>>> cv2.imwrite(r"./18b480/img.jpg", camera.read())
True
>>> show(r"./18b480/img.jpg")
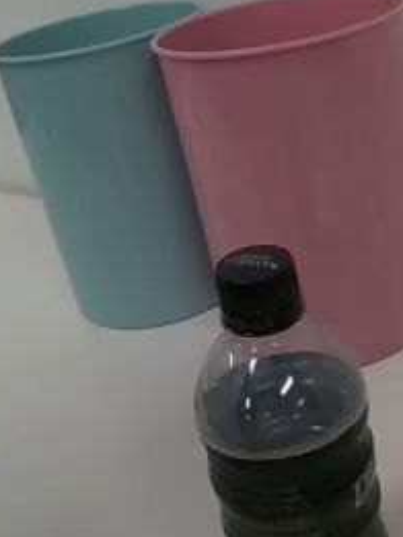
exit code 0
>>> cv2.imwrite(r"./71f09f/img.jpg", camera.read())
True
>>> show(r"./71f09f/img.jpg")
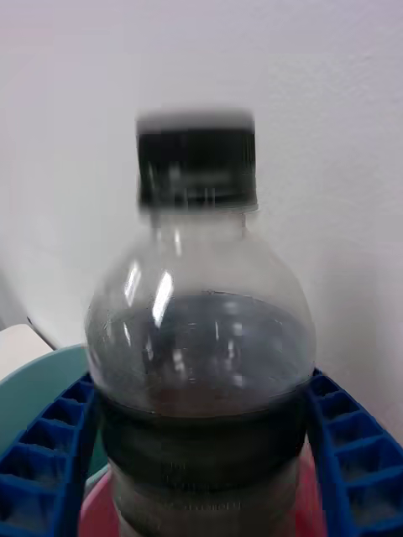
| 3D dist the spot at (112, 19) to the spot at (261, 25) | 11 centimeters |
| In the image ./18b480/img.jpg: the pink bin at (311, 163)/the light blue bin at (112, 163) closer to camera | the pink bin |
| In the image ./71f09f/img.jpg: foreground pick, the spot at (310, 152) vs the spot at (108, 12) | the spot at (310, 152) |
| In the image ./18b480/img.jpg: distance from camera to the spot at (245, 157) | 47 centimeters |
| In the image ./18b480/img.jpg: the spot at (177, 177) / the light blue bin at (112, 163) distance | 5 centimeters |
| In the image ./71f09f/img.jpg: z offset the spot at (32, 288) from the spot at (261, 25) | 45 centimeters |
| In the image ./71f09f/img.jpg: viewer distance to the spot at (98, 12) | 20 centimeters |
